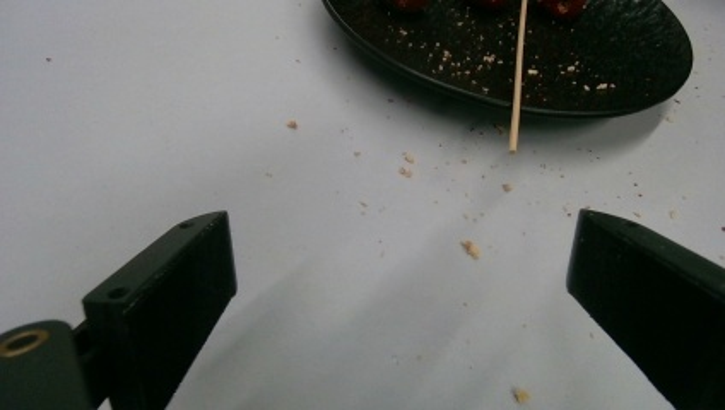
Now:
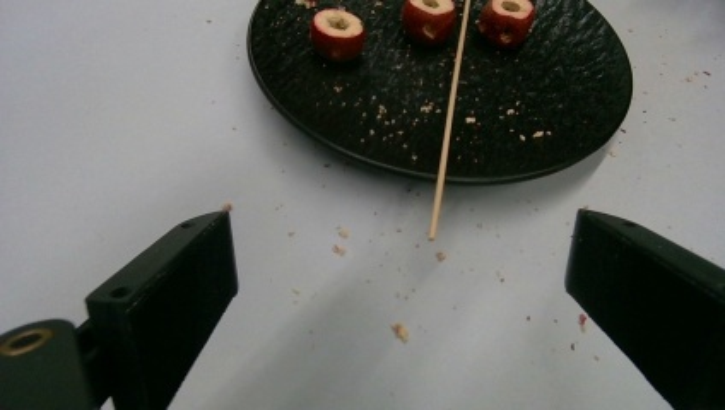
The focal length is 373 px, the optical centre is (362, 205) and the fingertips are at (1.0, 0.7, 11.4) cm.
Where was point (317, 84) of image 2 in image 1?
[383, 26]
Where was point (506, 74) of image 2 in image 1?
[563, 40]
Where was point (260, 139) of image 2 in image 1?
[324, 72]
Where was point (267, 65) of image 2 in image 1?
[338, 1]
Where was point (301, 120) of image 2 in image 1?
[374, 45]
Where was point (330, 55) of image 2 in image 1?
[397, 2]
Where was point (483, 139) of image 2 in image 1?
[547, 86]
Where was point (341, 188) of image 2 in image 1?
[405, 121]
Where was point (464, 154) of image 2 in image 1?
[532, 94]
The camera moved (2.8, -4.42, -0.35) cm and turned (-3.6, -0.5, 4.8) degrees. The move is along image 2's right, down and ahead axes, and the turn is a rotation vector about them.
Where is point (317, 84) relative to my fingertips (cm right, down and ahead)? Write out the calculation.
Same point in image 1: (383, 26)
Lens distortion: small
Corrected for the turn = (383, 26) rotated by (3.6, 0.5, -4.8) degrees = (370, -5)
Shift in y = -5 − 84 = -89 px
Pixels from centre = -5 − 205 = -210 px
Depth = (focal length × move down − pixels from centre × move ahead) ÷ shift = (373 × (-4.42) − (-210) × (-0.35)) ÷ (-89) = (-1648.66 − 73.5) ÷ (-89) = -1722.16 ÷ (-89) = 19.4 cm
Right of the camera = (x − centre x) × depth ÷ focal length = (317 − 362) × 19.4 ÷ 373 = -2.3 cm
Down from the camera = (y − centre y) × depth ÷ focal length = (84 − 205) × 19.4 ÷ 373 = -6.3 cm
Offset = (right, down, depth) − fingertips = (-2.3, -6.3, 19.4) − (1.0, 0.7, 11.4) = (-3.3, -7.0, 8.0) cm
Is that point where the fingertips would close? no
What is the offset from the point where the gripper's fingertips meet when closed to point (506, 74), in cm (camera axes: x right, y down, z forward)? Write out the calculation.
Same point in image 1: (563, 40)
Lens distortion: small
Corrected for the turn = (563, 40) rotated by (3.6, 0.5, -4.8) degrees = (558, -7)
Shift in y = -7 − 74 = -81 px
Pixels from centre = -7 − 205 = -212 px
Depth = (focal length × move down − pixels from centre × move ahead) ÷ shift = (373 × (-4.42) − (-212) × (-0.35)) ÷ (-81) = (-1648.66 − 74.2) ÷ (-81) = -1722.86 ÷ (-81) = 21.3 cm
Right of the camera = (x − centre x) × depth ÷ focal length = (506 − 362) × 21.3 ÷ 373 = 8.2 cm
Down from the camera = (y − centre y) × depth ÷ focal length = (74 − 205) × 21.3 ÷ 373 = -7.5 cm
Offset = (right, down, depth) − fingertips = (8.2, -7.5, 21.3) − (1.0, 0.7, 11.4) = (7.2, -8.2, 9.9) cm
Is that point where the fingertips would close? no
